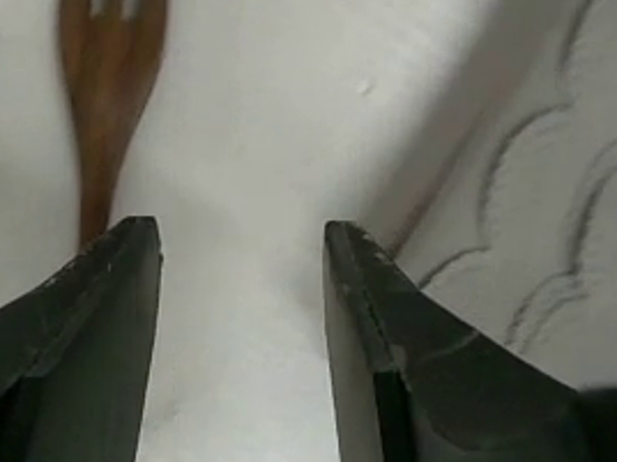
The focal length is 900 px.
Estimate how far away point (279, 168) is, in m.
0.20
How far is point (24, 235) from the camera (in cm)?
19.6
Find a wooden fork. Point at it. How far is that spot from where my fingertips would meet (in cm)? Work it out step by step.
Where the fingertips would meet: at (253, 235), depth: about 14.9 cm
Wooden fork: at (111, 49), depth: about 19.6 cm
Ahead = object depth - fingertip depth = 19.6 - 14.9 = 4.7 cm
Right of the fingertips: about -3.3 cm
Down from the fingertips: about -3.5 cm
Straight-line distance = sqrt(ahead^2 + right^2 + down^2) = sqrt(4.7^2 + (-3.3)^2 + (-3.5)^2) = 6.7 cm
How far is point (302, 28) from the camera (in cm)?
20.2
